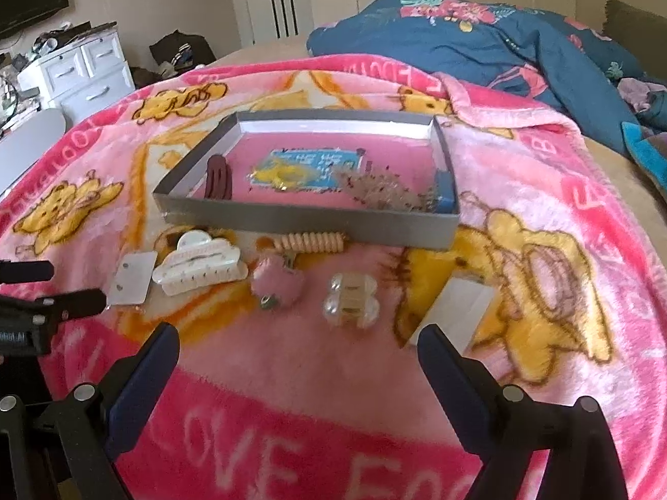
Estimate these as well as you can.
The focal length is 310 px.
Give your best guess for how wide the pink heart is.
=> 3.8 cm
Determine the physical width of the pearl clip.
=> 3.5 cm
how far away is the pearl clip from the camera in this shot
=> 19.3 cm
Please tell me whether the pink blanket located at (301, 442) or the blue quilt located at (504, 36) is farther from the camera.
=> the blue quilt
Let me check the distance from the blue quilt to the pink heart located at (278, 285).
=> 65.4 cm
